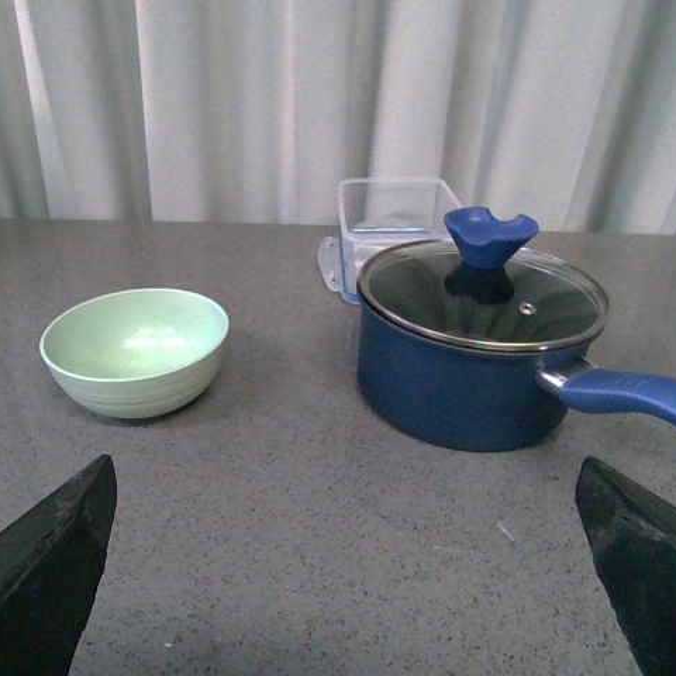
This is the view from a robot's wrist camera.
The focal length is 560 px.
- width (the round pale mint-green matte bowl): 0.125 m.
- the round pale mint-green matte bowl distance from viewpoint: 0.464 m.
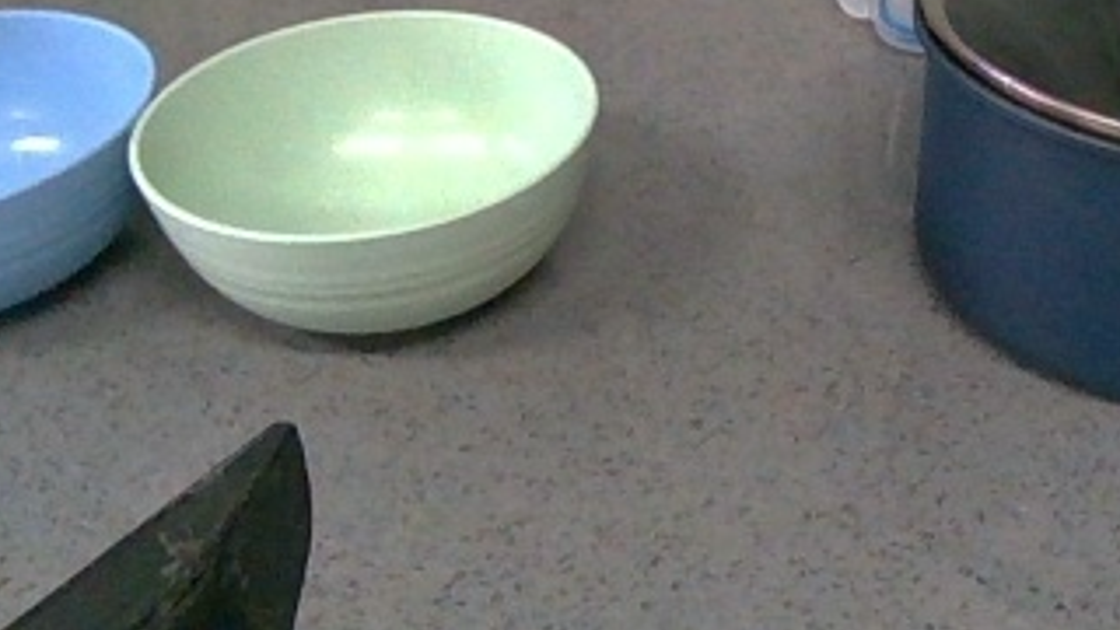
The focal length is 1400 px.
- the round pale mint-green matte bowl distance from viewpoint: 0.465 m.
